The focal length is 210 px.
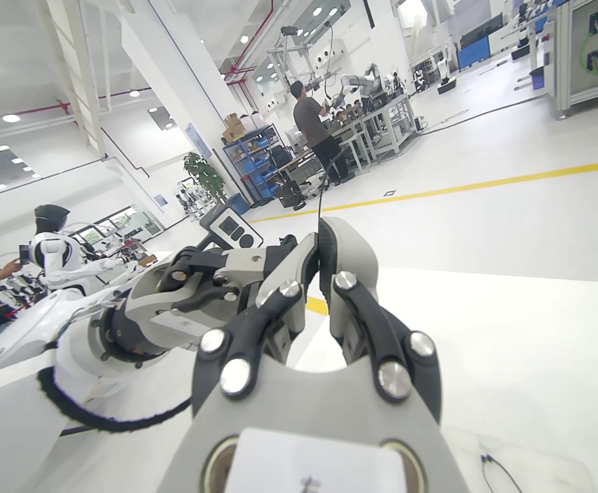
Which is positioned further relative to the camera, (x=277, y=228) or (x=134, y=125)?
(x=134, y=125)

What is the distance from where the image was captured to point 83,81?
4211 millimetres

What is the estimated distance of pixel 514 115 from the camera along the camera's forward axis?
2616 millimetres

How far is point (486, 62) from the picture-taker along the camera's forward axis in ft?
16.21

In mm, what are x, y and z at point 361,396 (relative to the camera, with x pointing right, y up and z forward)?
(11, -42, 53)

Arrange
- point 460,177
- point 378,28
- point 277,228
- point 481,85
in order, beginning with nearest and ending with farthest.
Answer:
point 460,177 → point 277,228 → point 481,85 → point 378,28

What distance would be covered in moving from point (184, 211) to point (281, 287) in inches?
285.20

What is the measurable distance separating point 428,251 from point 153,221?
7.05 m

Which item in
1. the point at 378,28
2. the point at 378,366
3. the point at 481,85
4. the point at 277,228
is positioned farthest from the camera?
the point at 378,28

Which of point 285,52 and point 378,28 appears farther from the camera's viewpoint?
point 378,28

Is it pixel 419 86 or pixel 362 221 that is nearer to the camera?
pixel 362 221

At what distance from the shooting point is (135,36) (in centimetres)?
361.0

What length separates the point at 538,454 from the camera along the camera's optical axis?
18.8cm

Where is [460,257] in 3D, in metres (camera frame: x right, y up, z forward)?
(0.885, -0.163, 1.281)

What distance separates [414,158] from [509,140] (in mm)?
1082

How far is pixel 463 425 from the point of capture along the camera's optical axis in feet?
0.75

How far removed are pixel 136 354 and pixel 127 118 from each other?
26.314 feet

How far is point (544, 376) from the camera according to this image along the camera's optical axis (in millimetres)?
230

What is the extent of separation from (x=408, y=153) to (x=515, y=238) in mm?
2549

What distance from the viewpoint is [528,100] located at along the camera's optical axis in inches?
109.04

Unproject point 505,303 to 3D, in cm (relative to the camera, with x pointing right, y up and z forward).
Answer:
(28.3, -10.9, 31.3)

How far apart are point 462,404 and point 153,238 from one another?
7.22m

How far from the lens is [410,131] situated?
373.2cm
